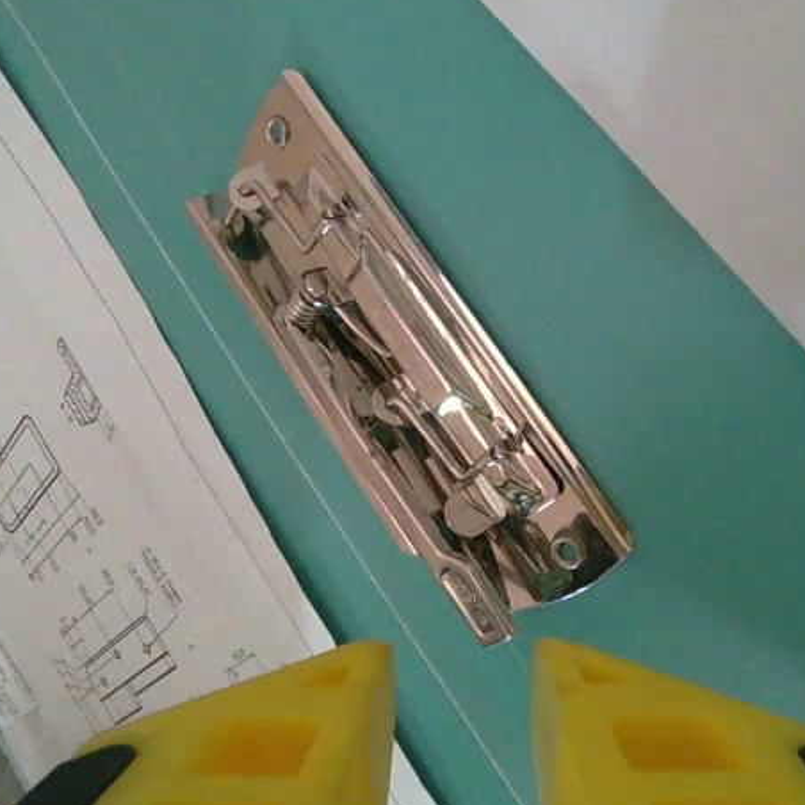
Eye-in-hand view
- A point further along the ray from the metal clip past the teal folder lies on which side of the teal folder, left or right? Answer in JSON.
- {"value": "right"}
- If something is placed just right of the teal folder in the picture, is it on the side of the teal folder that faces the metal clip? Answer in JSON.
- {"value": "no"}
